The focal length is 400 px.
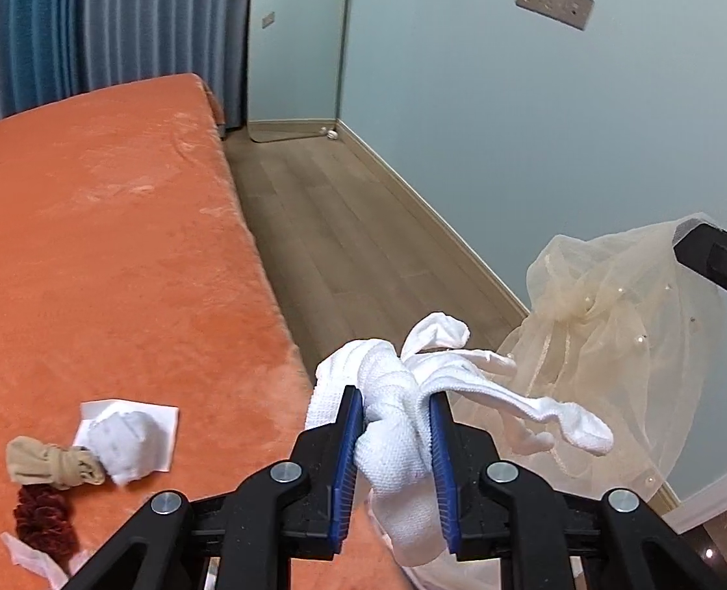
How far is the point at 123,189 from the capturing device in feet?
2.076

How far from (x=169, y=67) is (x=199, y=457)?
183.6 cm

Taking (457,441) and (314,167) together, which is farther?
(314,167)

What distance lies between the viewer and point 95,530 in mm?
261

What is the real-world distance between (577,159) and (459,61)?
1.844 ft

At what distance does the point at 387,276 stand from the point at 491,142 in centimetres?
54.6

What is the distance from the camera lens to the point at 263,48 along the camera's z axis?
164.6 centimetres

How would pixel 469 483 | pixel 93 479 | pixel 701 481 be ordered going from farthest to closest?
pixel 701 481, pixel 93 479, pixel 469 483

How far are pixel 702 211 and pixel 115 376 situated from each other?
1047 millimetres

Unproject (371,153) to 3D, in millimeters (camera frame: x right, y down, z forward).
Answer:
(31, -664, 1800)

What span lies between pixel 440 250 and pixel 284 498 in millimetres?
1406

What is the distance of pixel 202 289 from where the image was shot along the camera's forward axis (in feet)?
1.608

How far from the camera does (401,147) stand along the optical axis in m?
1.581

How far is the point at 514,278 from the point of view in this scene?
119.2 centimetres

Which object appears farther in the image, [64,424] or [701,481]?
[701,481]

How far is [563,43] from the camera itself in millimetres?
784

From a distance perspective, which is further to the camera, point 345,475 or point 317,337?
point 317,337

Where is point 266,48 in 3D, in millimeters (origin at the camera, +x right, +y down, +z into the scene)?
(-495, -1200, 1653)

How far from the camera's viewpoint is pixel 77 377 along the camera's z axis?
1.213ft

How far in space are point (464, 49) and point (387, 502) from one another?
1.353 metres

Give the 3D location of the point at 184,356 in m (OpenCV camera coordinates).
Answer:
(-0.202, 0.068, 0.417)

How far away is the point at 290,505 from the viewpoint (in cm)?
7.4

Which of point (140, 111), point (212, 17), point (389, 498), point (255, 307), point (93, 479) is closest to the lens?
point (389, 498)
